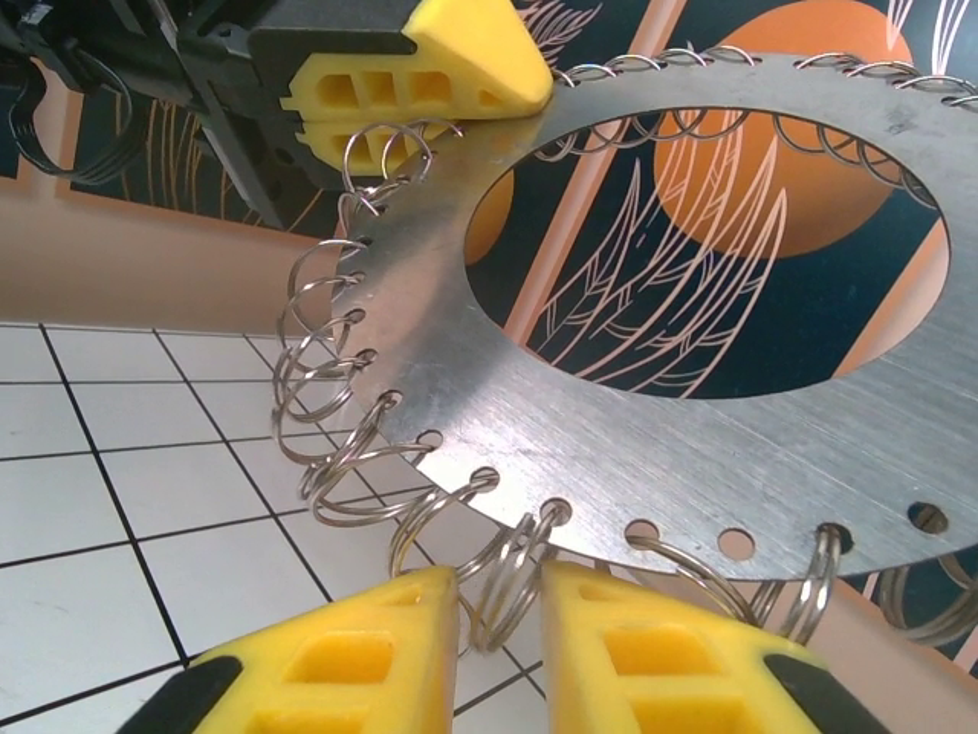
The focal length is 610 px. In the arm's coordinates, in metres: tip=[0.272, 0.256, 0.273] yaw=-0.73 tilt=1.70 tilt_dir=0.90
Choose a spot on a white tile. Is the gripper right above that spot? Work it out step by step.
White tile: pixel (83, 627)
Going straight down, the gripper lands at: (502, 596)
Offset right in the image ≈ -0.142 m
Offset up in the image ≈ 0.191 m (as if seen from straight overhead; perspective puts the point's pixel below the landing spot)
Image right, in the arm's axes = (cos(yaw), sin(yaw)) = (cos(-0.73), sin(-0.73)) = (0.745, -0.667)
Image up, in the arm's axes = (-sin(yaw), cos(yaw)) = (0.667, 0.745)
Move = offset right × image right + offset up × image up = -0.142 × (0.745, -0.667) + 0.191 × (0.667, 0.745) = (0.022, 0.237) m
Target = tip + move = (0.272, 0.256) + (0.022, 0.237) = (0.294, 0.493) m
Distance to move = √(0.022² + 0.237²) = 0.238 m
Lined up (within 0.02 m)? 0.238 ≥ 0.02, so no
